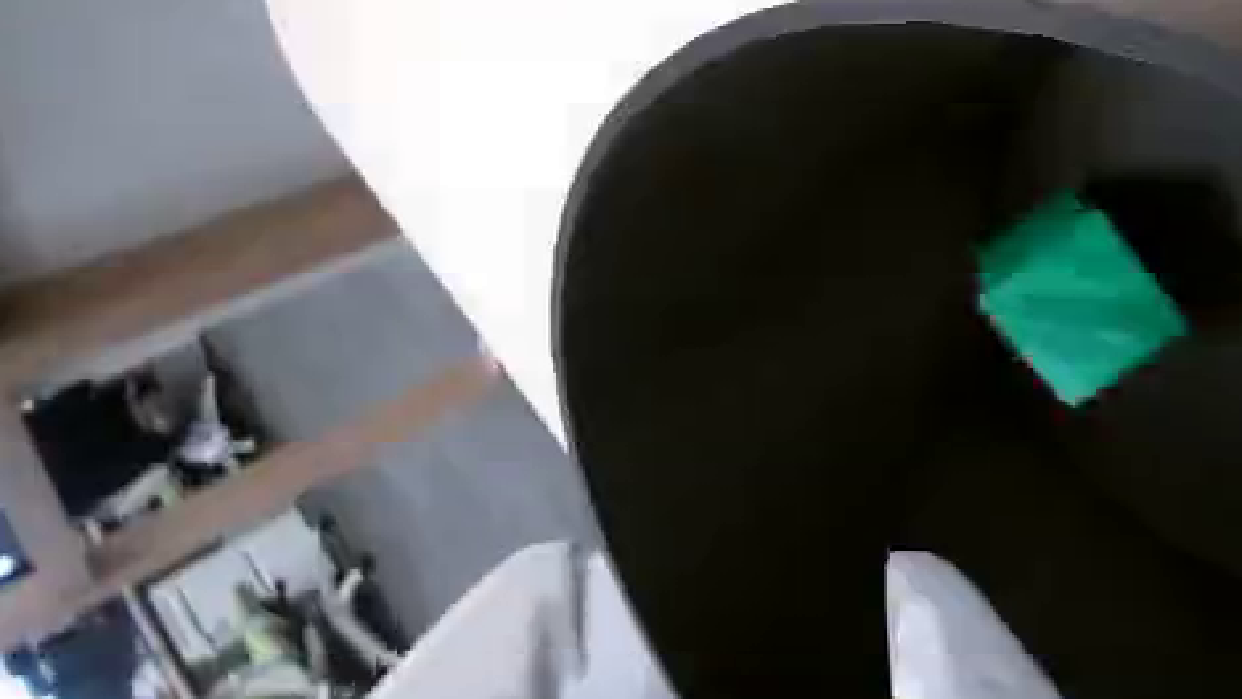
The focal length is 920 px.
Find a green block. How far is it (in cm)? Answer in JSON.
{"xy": [1068, 292], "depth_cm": 16.6}
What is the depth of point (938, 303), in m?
0.190
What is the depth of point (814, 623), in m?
0.173
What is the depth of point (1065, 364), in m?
0.169
